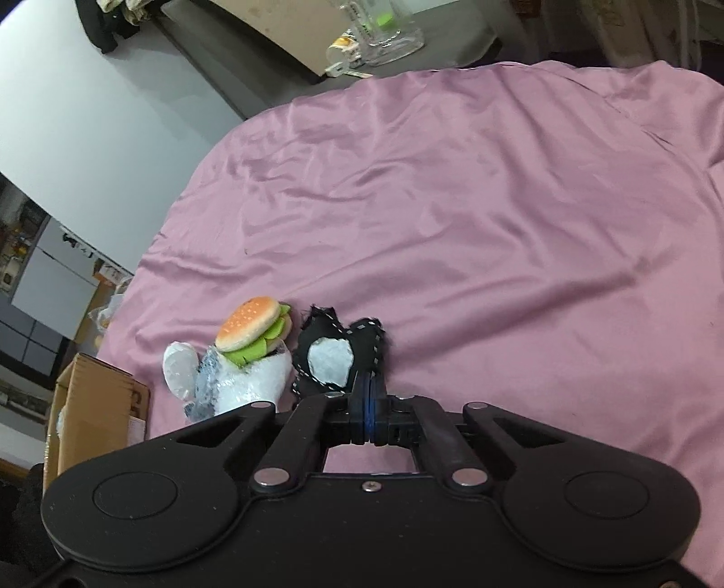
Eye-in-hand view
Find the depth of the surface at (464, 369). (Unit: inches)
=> It's about 6.3 in away.
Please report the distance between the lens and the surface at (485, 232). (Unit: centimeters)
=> 18.4 cm.
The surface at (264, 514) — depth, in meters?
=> Depth: 0.046 m.
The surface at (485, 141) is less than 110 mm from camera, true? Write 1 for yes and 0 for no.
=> 0
